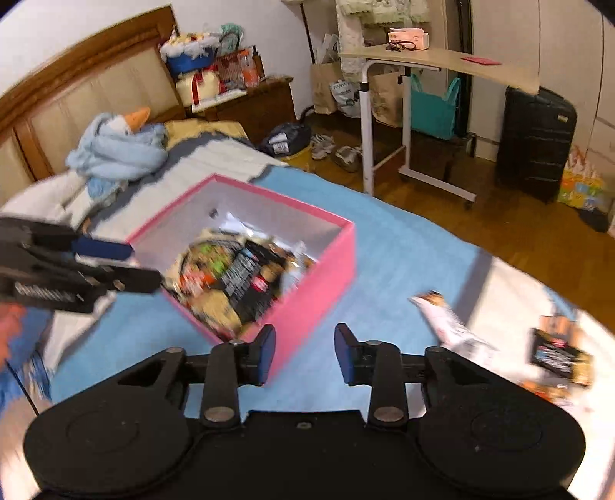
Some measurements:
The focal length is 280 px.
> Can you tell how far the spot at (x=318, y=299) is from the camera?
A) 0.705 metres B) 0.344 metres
B
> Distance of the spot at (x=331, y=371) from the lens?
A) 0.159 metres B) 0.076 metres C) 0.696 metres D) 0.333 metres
D
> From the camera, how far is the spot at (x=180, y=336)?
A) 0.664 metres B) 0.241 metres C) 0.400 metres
C
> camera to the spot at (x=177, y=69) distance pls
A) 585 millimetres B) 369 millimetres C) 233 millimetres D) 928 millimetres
D
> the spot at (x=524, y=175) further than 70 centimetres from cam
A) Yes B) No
A
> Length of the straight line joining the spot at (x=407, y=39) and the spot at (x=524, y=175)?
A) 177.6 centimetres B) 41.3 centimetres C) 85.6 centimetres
C
